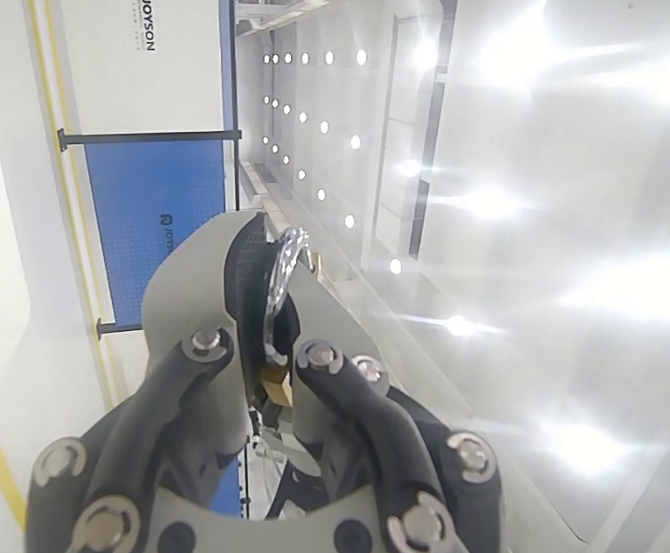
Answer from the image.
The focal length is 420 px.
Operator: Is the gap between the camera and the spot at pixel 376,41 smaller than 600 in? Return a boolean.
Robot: true
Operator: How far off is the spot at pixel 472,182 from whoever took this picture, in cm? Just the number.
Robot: 513.0
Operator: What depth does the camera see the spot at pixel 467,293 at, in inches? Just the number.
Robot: 215.3
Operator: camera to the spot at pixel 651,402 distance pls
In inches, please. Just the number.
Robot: 147.8
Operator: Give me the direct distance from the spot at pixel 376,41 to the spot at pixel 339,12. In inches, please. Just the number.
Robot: 49.2
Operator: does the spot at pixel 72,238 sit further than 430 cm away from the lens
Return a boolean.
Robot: false
